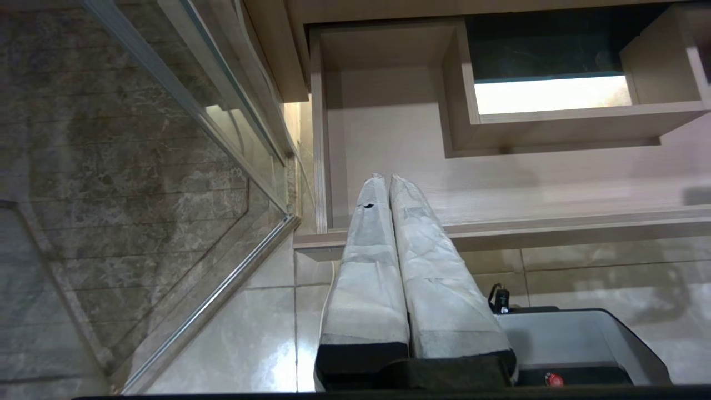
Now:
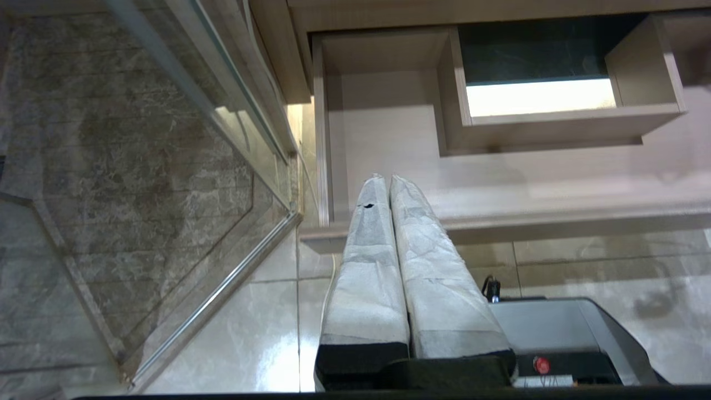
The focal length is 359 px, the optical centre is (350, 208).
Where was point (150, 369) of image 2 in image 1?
[139, 380]
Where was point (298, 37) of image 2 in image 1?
[294, 29]
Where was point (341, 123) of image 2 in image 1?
[341, 122]
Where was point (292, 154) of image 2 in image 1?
[289, 155]
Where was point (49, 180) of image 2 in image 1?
[35, 182]
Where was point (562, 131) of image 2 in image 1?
[576, 131]
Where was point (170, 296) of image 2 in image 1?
[161, 303]
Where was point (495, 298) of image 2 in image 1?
[504, 308]
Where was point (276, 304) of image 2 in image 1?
[273, 312]
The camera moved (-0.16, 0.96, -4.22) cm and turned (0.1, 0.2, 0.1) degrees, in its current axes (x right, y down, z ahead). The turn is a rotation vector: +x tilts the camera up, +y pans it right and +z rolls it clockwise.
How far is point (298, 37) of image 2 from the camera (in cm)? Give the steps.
Same point in image 1: (294, 29)
Lens distortion: small
With the camera's turn undone = (294, 29) rotated by (-0.1, -0.2, -0.1) degrees = (292, 30)
Disparity in y = 30 - 37 = -7 px, too small to triangulate
Depth ~ 64.6 cm
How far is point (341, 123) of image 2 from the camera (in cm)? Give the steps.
Same point in image 1: (341, 122)
Lens distortion: small
With the camera's turn undone = (341, 122) rotated by (-0.1, -0.2, -0.1) degrees = (340, 123)
Disparity in x = 340 - 341 = -1 px, too small to triangulate
Depth ~ 76.1 cm
